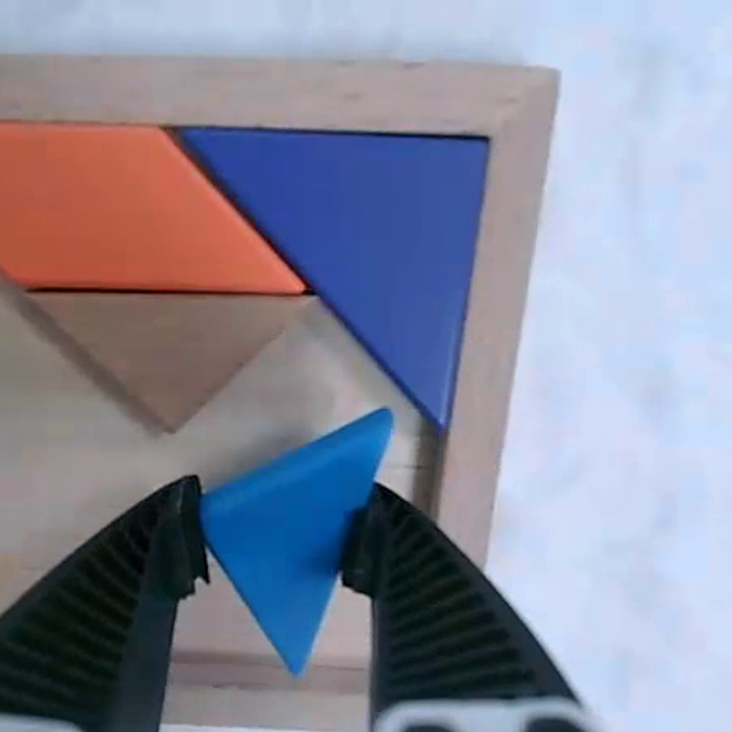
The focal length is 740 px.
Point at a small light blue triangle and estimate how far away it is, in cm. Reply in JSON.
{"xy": [292, 544], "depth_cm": 12.6}
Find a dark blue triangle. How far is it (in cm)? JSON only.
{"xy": [383, 231], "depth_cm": 12.1}
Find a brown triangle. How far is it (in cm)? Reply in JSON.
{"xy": [168, 347], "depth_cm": 13.1}
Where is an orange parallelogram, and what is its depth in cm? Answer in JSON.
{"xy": [78, 201], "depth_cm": 12.2}
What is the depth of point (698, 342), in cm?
13.4
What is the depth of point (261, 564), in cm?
12.7
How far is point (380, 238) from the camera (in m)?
0.121
